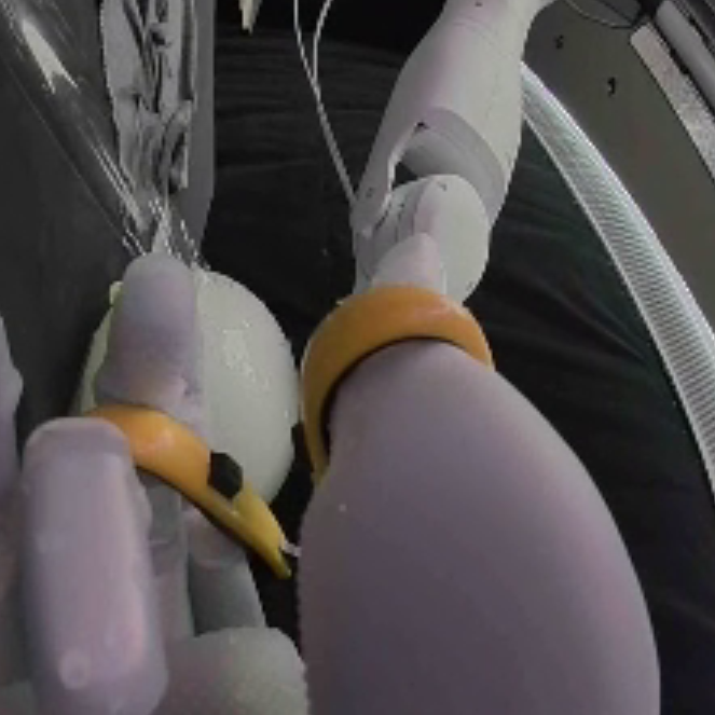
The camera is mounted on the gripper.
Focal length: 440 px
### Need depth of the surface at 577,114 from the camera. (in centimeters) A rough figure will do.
~201 centimeters

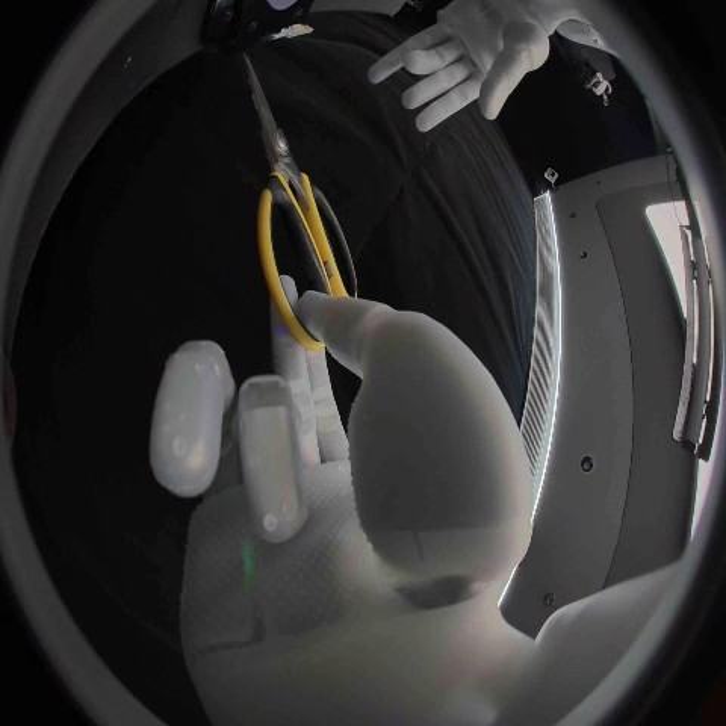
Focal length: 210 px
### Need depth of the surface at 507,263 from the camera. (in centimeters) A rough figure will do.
~99 centimeters

